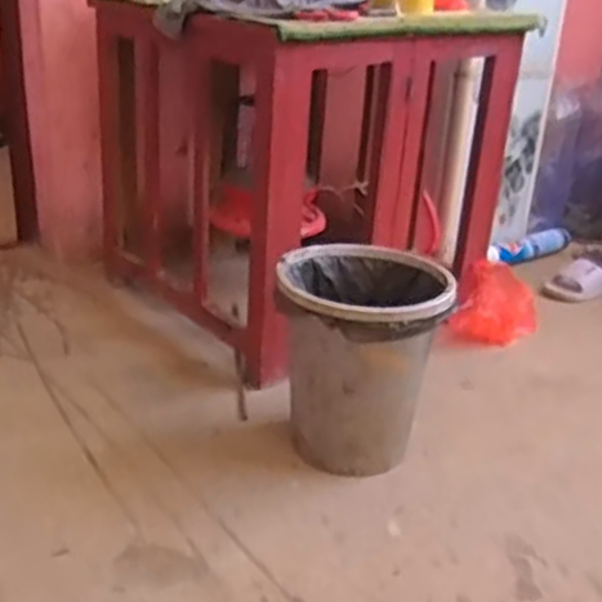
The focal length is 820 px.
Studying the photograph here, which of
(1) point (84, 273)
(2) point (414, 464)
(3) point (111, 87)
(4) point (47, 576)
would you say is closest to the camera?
(4) point (47, 576)

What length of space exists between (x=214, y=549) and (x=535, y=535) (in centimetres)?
45.7

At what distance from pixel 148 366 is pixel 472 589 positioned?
2.361 ft

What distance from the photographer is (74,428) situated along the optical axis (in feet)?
4.375

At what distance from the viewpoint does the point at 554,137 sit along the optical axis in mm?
2248

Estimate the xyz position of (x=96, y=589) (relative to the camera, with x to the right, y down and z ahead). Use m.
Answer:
(-0.261, 0.368, 1.022)

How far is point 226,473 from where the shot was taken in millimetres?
1258

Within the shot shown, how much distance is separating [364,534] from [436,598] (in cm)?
14.0

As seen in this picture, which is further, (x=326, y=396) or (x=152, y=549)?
(x=326, y=396)

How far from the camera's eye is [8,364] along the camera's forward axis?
1505mm

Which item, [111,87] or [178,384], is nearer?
[178,384]

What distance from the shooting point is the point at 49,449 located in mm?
1279

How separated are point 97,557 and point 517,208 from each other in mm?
1480

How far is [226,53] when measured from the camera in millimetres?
1376

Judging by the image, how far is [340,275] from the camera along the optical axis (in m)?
1.346

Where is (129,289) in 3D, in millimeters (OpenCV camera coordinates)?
(-389, -26, 1848)

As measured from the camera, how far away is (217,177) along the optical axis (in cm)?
175.3

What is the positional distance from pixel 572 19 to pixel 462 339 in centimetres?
109.4

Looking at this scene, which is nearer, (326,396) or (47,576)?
(47,576)

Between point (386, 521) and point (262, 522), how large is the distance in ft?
0.589

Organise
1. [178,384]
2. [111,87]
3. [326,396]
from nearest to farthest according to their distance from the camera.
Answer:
[326,396] → [178,384] → [111,87]

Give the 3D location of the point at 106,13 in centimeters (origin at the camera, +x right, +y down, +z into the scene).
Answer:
(-37.7, -55.6, 159.3)

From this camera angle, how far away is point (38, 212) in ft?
6.262
